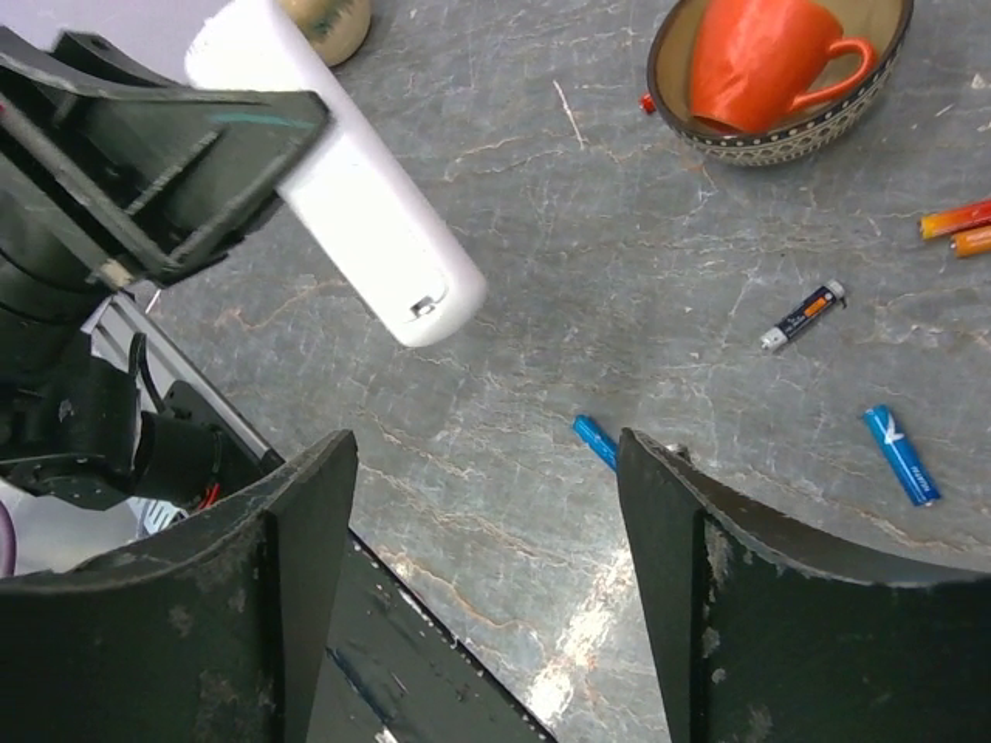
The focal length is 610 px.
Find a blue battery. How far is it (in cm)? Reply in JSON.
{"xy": [895, 448], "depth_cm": 24.6}
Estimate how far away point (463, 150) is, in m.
0.448
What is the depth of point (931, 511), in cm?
24.1
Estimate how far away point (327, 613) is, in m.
0.122
